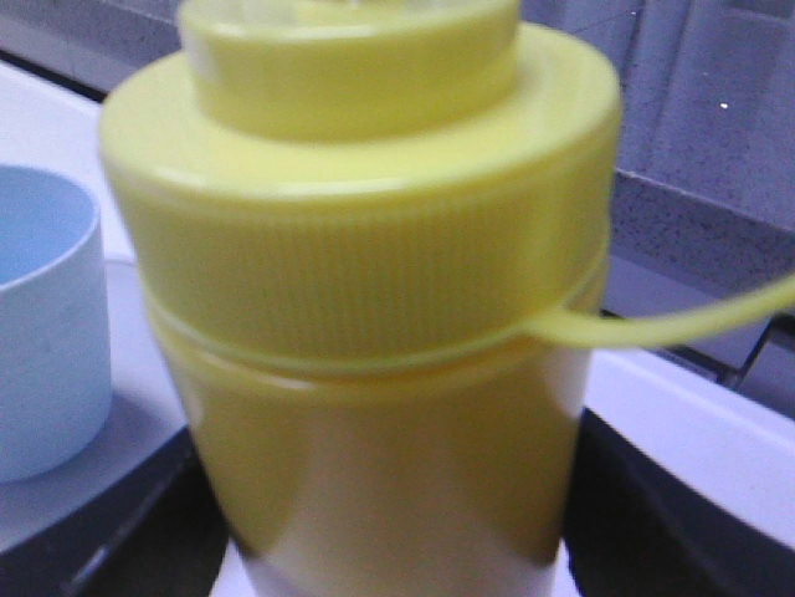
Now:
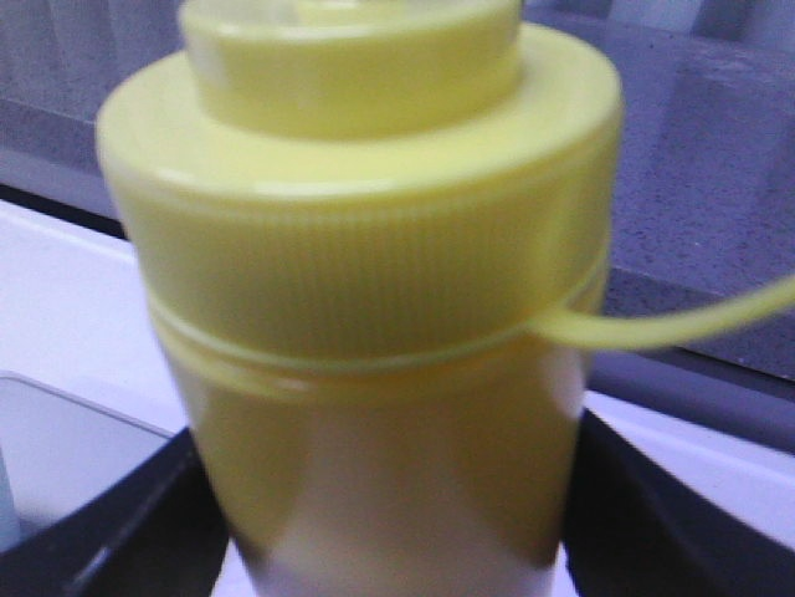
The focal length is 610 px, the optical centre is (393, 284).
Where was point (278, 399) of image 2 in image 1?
moved
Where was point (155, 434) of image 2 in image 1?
hidden
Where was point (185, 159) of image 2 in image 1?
moved
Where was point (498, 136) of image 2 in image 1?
moved
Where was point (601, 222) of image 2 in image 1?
moved
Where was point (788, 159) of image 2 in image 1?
out of view
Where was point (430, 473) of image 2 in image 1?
moved
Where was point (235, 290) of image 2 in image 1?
moved
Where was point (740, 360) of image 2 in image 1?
out of view
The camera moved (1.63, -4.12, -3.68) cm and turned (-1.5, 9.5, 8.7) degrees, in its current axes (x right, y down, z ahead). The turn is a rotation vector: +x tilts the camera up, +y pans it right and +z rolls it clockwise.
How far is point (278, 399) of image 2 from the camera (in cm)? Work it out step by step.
Match in image 1: it moved, so can't triangulate
Depth ≈ 6.6 cm
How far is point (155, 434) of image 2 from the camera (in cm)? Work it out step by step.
Match in image 1: hidden, so can't triangulate
Depth ≈ 29.3 cm
